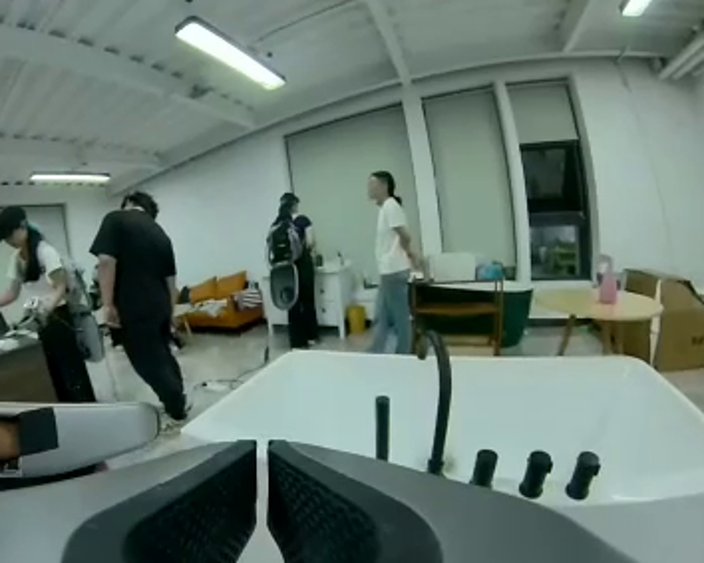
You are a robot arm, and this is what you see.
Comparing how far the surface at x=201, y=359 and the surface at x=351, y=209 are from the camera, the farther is the surface at x=351, y=209.
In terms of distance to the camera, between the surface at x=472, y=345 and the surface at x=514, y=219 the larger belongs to the surface at x=514, y=219.
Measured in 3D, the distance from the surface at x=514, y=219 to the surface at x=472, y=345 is 164 cm.
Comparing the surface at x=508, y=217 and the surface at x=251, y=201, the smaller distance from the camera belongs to the surface at x=508, y=217.
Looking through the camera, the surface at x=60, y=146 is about 240 cm away.
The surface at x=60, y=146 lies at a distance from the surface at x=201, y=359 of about 325 cm.
